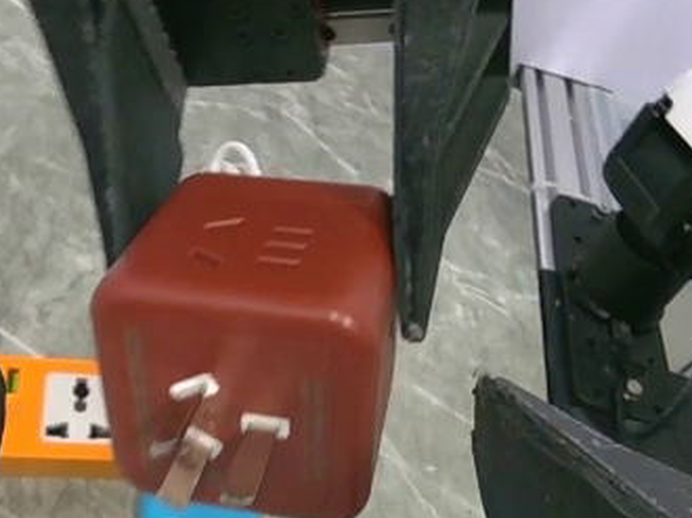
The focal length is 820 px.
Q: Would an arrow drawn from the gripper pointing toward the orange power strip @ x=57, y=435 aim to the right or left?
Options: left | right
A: left
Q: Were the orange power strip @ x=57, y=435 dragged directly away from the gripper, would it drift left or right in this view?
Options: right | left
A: left
